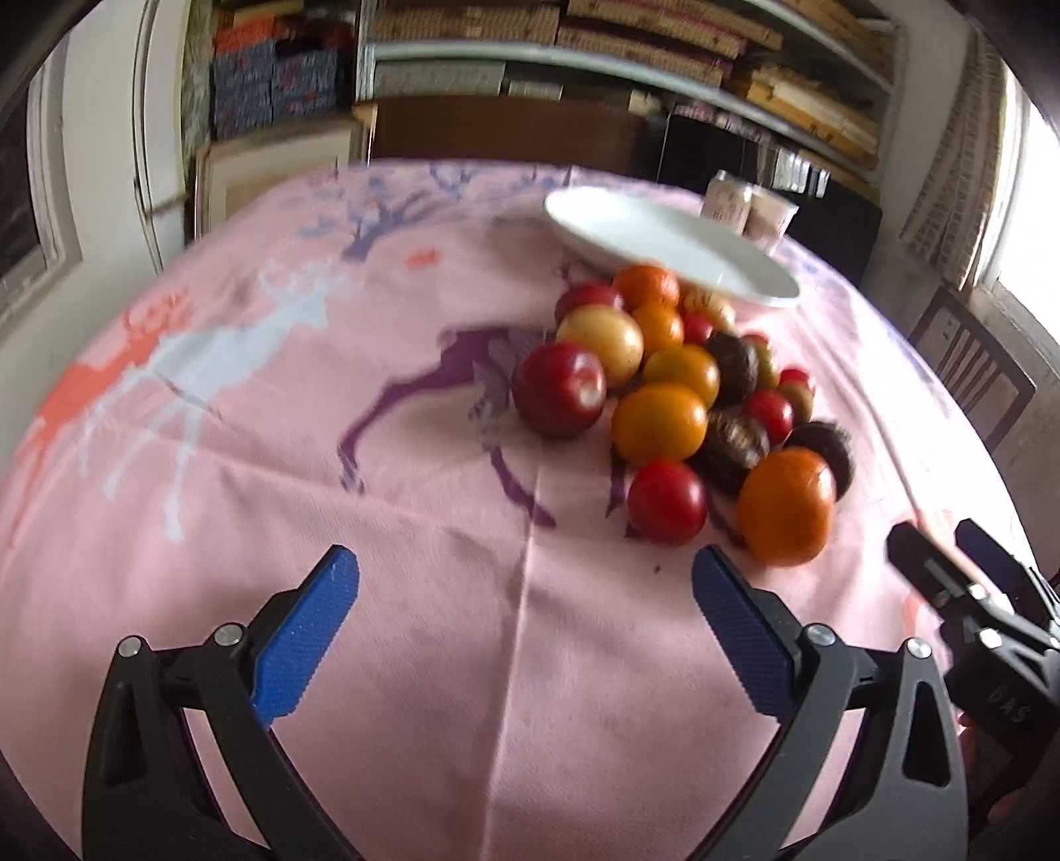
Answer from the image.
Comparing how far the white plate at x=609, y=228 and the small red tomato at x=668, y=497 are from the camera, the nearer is the small red tomato.
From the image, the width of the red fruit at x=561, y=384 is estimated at 3.9 cm.
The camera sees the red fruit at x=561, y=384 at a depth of 15.9 cm.
